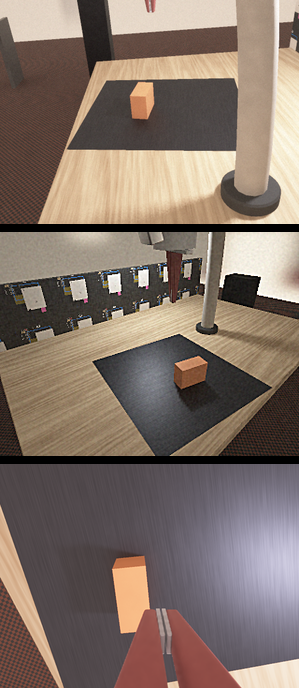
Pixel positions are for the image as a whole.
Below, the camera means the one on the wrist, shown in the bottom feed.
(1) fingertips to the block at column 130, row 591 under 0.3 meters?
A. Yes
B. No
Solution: A. Yes
